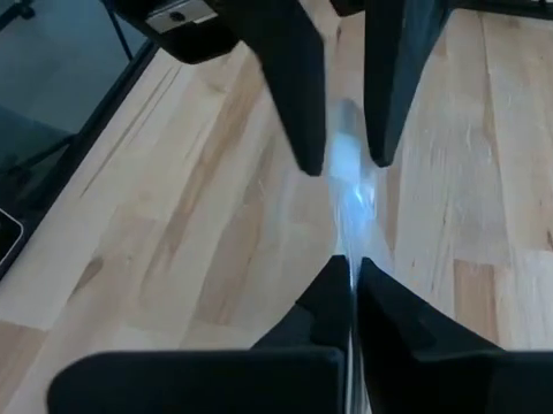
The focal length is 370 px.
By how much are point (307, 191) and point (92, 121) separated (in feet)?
0.694

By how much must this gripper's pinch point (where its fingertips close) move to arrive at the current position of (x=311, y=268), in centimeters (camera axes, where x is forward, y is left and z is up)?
(16.2, -0.3, -2.6)

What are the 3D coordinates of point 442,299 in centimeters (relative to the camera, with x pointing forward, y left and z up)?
(25.0, -11.7, -6.5)

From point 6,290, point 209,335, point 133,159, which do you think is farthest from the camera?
point 133,159

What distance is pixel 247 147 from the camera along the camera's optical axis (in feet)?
1.104

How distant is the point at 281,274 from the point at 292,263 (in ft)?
0.036

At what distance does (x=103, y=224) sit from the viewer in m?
0.301

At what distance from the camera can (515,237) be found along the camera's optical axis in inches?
10.69

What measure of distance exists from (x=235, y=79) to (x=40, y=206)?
0.207 m

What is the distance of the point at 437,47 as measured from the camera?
0.405 metres

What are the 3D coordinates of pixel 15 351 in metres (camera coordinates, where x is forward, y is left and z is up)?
(0.252, 0.163, -0.091)

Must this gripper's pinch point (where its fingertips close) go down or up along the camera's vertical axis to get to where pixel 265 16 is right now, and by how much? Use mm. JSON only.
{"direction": "up", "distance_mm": 73}

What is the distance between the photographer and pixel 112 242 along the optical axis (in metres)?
0.292

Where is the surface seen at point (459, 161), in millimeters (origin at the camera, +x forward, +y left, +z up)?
(316, -162, 40)

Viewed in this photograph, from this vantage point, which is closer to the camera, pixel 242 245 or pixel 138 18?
pixel 138 18

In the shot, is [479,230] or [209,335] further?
[479,230]

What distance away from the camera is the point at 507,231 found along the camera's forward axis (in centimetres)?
27.5

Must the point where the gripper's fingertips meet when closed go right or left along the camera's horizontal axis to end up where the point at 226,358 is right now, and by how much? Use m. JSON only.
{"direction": "left", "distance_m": 0.027}

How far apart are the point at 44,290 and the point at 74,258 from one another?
0.090 ft

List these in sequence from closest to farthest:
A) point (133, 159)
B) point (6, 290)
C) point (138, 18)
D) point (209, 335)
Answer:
point (138, 18), point (209, 335), point (6, 290), point (133, 159)

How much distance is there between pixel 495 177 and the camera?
0.304 m

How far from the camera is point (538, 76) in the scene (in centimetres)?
37.2

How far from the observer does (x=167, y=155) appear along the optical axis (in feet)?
1.104

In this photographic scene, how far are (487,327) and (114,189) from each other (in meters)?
0.301

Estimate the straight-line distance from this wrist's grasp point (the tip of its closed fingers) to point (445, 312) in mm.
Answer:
175

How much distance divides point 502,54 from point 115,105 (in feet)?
1.358

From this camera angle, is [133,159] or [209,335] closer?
[209,335]
